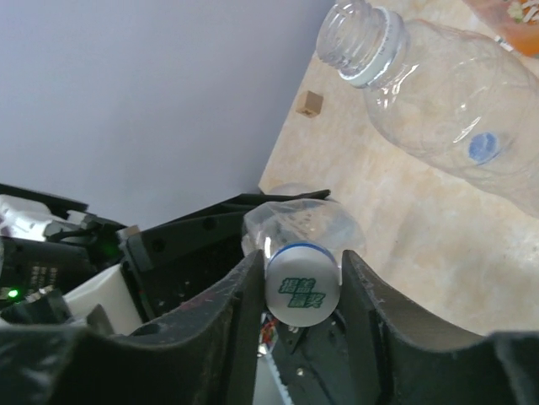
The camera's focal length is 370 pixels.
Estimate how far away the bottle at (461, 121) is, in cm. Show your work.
True size ~ 5.8 cm
Endpoints: (438, 168), (499, 45)
Size in pixels = sqrt((499 - 438)**2 + (168 - 45)**2) = 137 px
Distance = focal length * true size / size in pixels = 370 * 5.8 / 137 = 15.7 cm
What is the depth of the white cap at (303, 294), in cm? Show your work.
True size ~ 3.4 cm
Endpoints: (303, 242), (303, 326)
Size in pixels = 326 - 242 = 84 px
Distance = focal length * true size / size in pixels = 370 * 3.4 / 84 = 15.0 cm
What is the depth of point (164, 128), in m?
0.680
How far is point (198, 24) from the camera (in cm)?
64.3
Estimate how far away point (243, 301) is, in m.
0.092
